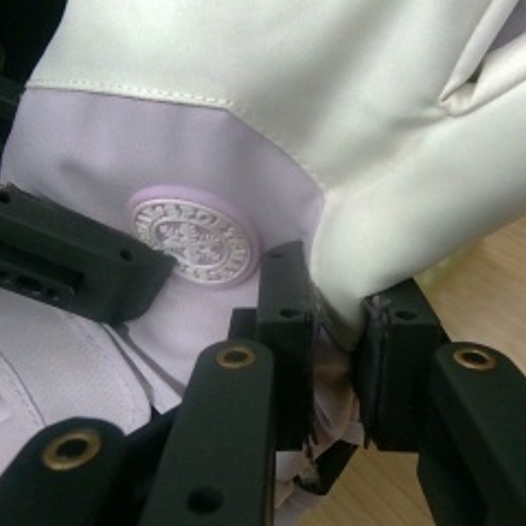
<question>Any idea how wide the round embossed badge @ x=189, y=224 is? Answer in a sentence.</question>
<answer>My estimate is 1.4 cm.</answer>
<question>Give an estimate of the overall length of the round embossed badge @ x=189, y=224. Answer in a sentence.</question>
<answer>My estimate is 2.6 cm.</answer>
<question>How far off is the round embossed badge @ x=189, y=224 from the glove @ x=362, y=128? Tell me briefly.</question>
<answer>Looks like 3.8 cm.</answer>
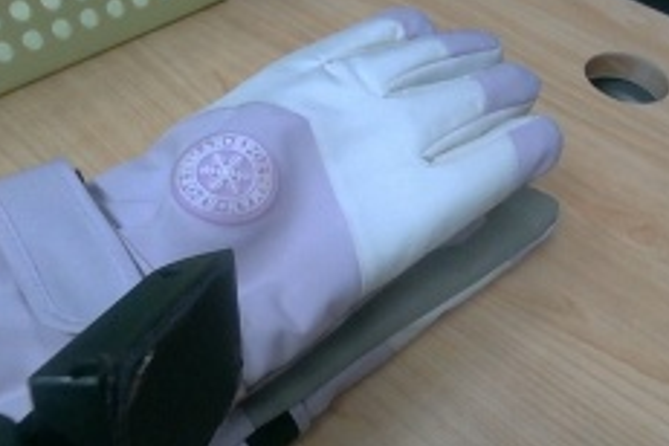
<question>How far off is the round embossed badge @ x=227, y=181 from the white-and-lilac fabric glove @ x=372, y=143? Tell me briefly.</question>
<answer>Looks like 4.7 cm.</answer>
